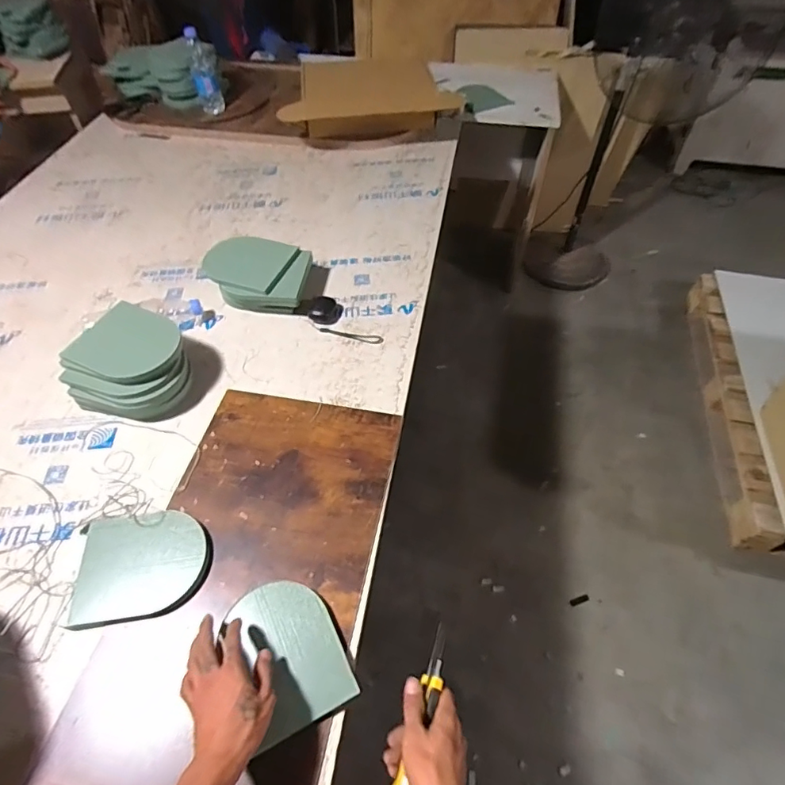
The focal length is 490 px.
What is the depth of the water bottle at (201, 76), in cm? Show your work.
Endpoints: (194, 26), (215, 116)
Real size ≈ 26.9 cm
Size in pixels = √((215 - 194)² + (116 - 26)²) = 92 px
Depth = focal length × real size / size in pixels = 490 × 26.9 / 92 = 143.3 cm
